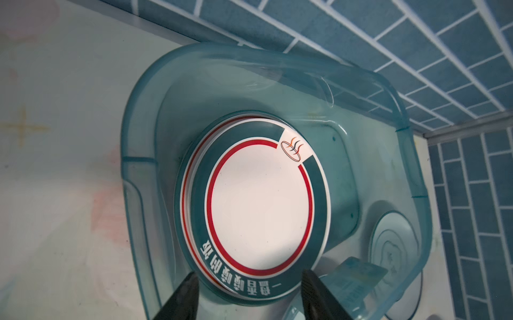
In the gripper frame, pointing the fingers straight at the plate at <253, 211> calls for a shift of 3 mm to the right and 41 mm down.
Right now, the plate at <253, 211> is 107 mm from the gripper tips.
